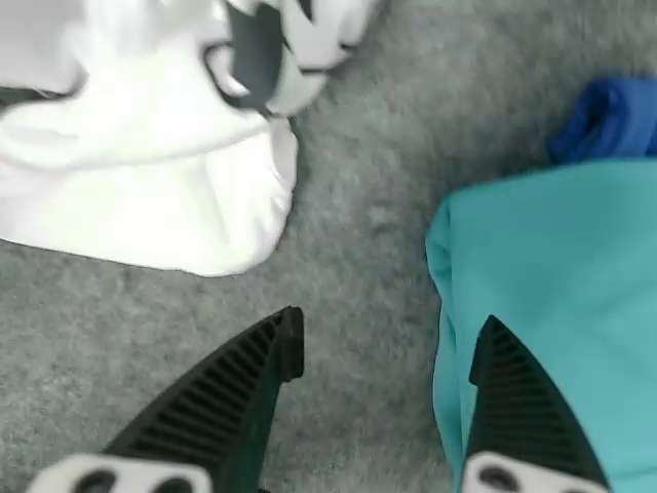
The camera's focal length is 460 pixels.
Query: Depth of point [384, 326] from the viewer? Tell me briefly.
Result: The depth is 8.6 inches.
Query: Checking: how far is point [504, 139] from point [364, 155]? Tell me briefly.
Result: They're about 2.4 inches apart.
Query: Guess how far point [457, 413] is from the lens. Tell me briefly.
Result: It's roughly 8.3 inches from the lens.
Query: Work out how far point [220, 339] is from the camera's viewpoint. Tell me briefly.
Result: Roughly 8.5 inches from the viewpoint.
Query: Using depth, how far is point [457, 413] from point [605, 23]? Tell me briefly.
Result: It comes to 7.0 inches.
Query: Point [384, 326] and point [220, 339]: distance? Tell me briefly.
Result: roughly 3.0 inches
